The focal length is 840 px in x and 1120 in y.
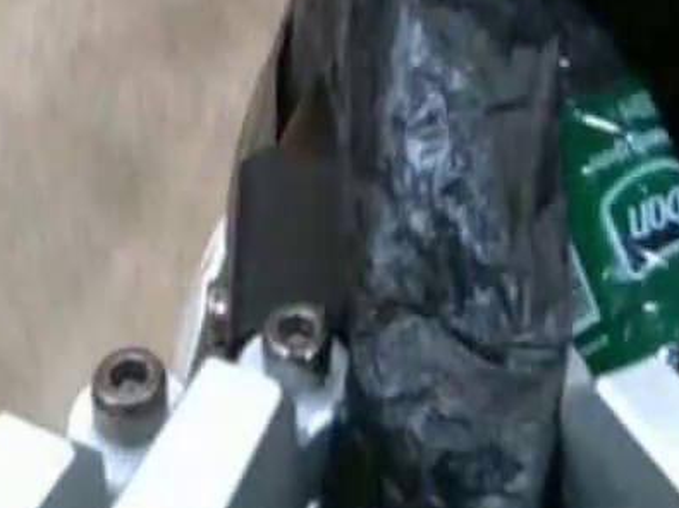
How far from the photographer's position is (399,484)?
94 mm

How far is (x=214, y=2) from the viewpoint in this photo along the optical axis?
56.8 centimetres

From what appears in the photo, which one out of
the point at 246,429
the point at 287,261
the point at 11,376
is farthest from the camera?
the point at 11,376

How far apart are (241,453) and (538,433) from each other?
1.30 inches

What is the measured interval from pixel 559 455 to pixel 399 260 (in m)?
0.03

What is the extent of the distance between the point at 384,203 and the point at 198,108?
450 mm

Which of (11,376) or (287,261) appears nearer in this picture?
(287,261)

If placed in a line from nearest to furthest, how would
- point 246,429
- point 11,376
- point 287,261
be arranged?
1. point 246,429
2. point 287,261
3. point 11,376

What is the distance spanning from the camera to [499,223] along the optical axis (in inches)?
3.76

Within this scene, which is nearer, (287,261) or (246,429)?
(246,429)

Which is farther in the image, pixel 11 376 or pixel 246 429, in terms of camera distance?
pixel 11 376

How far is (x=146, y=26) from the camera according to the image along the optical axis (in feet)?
1.79

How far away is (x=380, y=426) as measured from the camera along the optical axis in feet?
0.31

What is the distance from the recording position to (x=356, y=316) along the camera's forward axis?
0.316ft

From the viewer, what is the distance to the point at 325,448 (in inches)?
3.84

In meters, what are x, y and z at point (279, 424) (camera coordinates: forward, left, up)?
(0.089, 0.006, -0.013)

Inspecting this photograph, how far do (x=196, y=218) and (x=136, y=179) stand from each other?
4.1 centimetres

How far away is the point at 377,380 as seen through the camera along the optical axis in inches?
3.72

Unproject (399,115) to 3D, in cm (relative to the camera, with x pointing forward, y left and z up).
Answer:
(9.6, -0.7, 1.2)

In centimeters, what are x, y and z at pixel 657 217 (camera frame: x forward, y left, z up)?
(20.1, -7.4, 0.7)

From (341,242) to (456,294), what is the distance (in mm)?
17

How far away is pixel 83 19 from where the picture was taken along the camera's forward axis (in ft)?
1.76
